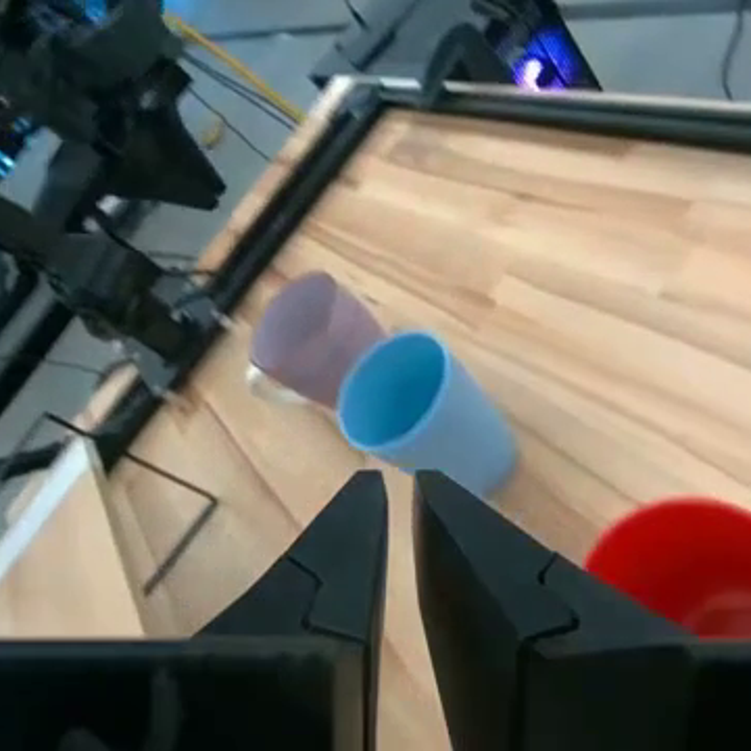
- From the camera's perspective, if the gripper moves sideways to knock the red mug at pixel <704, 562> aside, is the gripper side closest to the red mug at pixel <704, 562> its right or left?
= right
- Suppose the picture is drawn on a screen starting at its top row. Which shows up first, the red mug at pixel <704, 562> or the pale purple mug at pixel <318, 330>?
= the pale purple mug
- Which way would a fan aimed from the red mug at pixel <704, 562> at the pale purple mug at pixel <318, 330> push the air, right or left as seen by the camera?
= left
